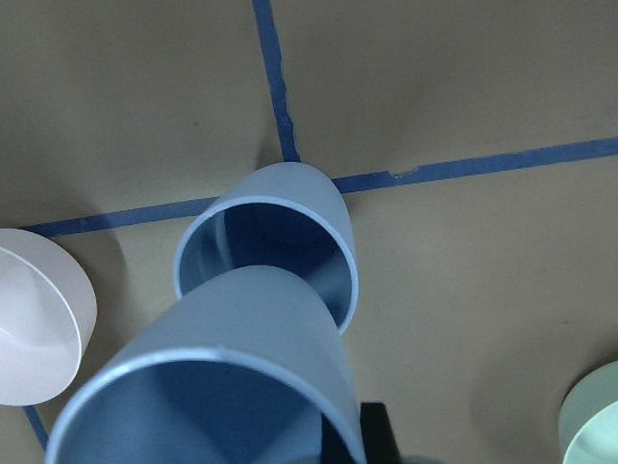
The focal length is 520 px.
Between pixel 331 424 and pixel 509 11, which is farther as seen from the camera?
pixel 509 11

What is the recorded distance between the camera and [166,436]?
17.4 centimetres

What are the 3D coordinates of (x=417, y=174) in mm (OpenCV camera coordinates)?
(61, -32, 297)

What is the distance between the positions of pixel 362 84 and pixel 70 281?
0.206 metres

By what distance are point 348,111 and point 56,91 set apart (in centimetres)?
16.7

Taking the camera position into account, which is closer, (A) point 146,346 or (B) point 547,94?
(A) point 146,346

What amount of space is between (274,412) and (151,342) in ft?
0.301

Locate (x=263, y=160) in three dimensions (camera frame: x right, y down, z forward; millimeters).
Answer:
(-26, -42, 304)

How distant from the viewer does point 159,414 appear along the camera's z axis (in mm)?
175

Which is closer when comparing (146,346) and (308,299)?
(146,346)

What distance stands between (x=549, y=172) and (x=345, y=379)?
0.197 meters

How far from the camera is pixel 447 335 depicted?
0.335 m

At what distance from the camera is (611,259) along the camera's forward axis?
0.995 feet

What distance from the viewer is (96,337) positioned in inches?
14.43

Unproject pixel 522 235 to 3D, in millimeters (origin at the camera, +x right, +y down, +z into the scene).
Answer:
(125, 2, 304)

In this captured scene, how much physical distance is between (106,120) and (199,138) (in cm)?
5.5

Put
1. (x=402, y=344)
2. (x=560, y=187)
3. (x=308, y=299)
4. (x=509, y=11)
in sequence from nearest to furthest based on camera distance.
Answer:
(x=308, y=299) < (x=509, y=11) < (x=560, y=187) < (x=402, y=344)

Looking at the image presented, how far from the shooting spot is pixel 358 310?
0.336 meters

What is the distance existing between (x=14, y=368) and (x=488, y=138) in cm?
34.1

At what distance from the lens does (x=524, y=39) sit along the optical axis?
26.4cm

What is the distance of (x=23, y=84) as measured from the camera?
304 mm

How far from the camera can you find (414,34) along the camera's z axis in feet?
0.883

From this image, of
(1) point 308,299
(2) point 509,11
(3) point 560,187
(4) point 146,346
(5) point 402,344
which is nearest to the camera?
(4) point 146,346
